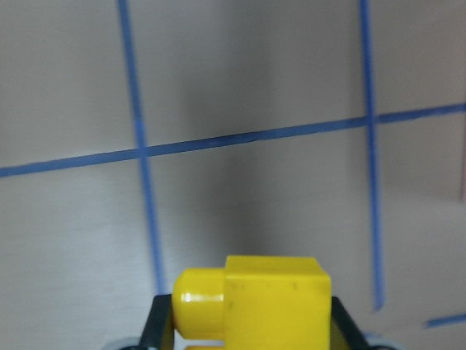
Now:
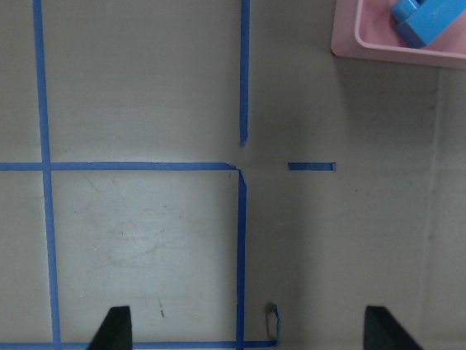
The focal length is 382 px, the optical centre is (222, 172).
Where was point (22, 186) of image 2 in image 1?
out of view
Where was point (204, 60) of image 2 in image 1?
hidden
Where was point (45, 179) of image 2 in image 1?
out of view
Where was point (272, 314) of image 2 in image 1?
out of view
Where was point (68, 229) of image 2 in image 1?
out of view
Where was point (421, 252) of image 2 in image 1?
out of view
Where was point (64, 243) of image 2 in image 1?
out of view
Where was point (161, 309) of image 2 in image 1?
out of view
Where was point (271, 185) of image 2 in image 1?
out of view
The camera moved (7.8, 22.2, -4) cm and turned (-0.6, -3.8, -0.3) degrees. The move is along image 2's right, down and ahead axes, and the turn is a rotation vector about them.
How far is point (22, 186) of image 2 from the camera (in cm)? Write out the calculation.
In image 1: out of view, so can't triangulate
Depth ≈ 46.6 cm
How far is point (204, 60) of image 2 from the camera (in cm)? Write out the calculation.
In image 1: hidden, so can't triangulate
Depth ≈ 44.9 cm
